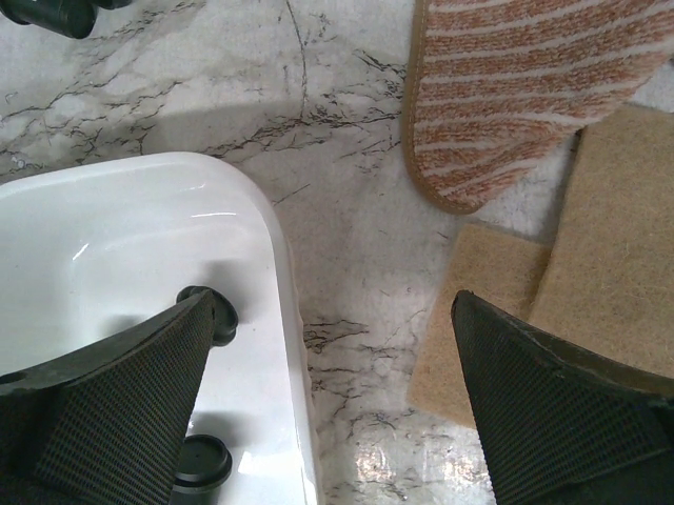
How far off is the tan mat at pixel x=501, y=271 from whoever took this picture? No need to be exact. 21 centimeters.
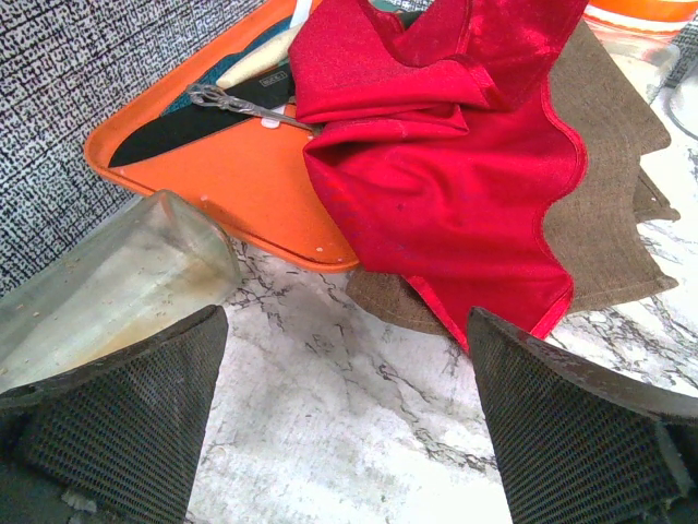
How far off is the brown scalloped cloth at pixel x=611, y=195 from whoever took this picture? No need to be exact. 28 centimeters.
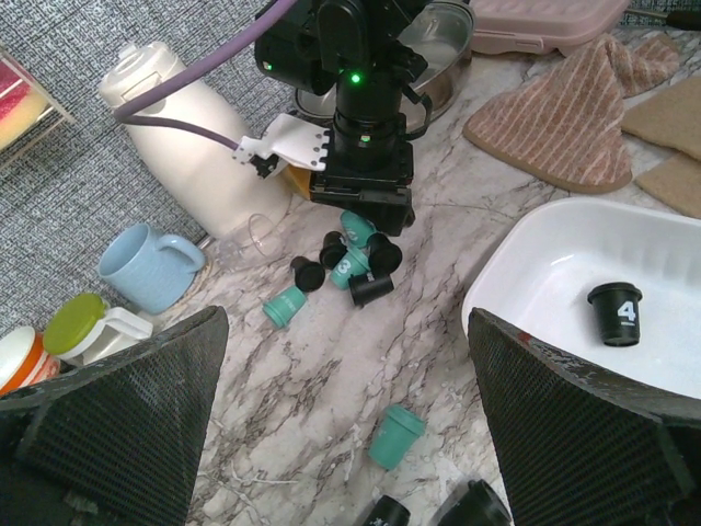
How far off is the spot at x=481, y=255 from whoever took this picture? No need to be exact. 43 centimeters.
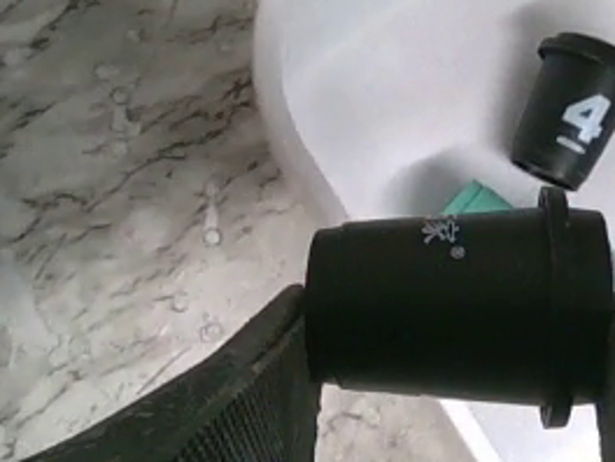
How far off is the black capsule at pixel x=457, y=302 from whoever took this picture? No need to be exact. 13 centimeters.
